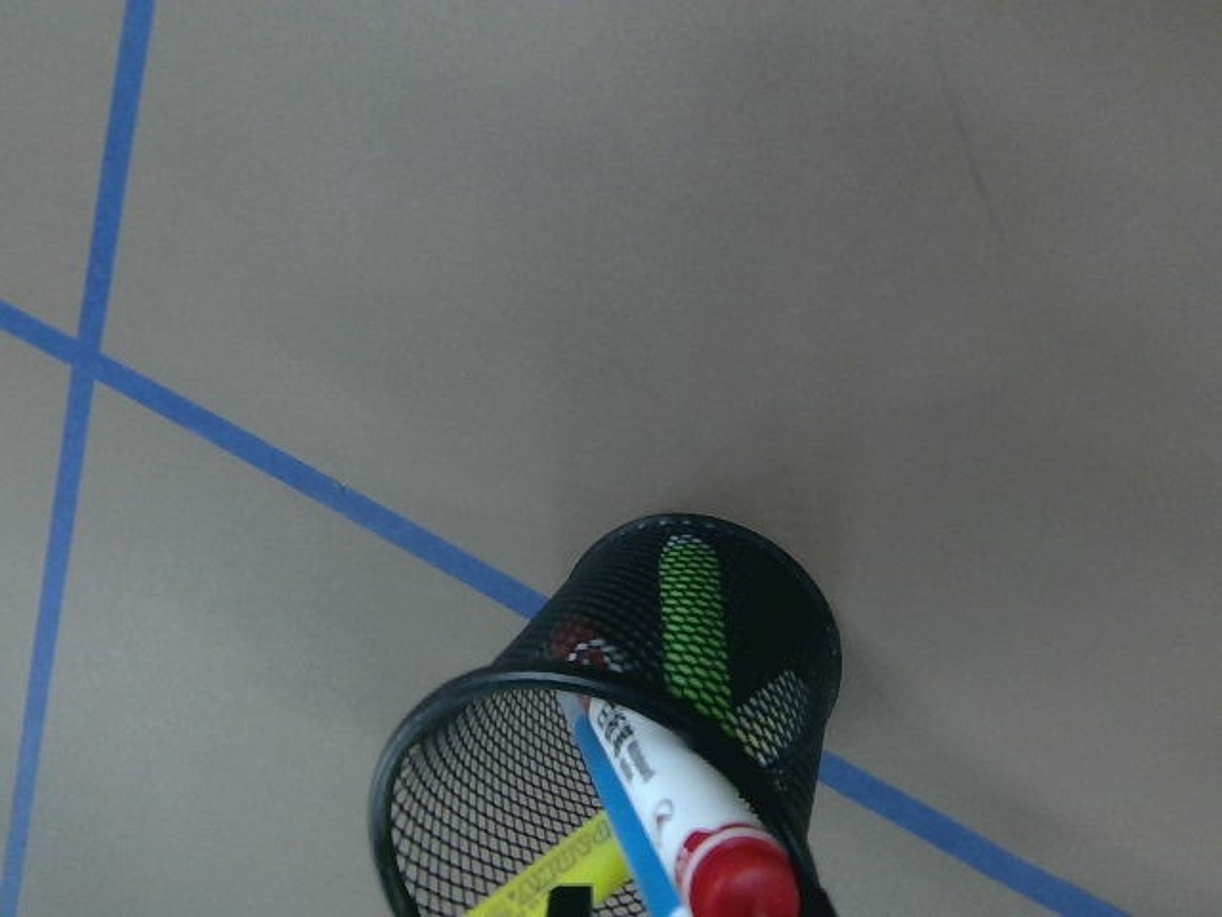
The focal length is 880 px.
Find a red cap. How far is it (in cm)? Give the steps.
Location: (745, 877)
Opposite edges: (692, 875), (793, 875)
Apparent span = 793 - 692 = 101 px
True span ≈ 1.4 cm
Distance = focal length × true span / apparent span = 880 × 1.4 / 101 = 12.2 cm
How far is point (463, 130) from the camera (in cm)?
23.4
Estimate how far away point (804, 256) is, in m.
0.216
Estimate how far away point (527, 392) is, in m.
0.249
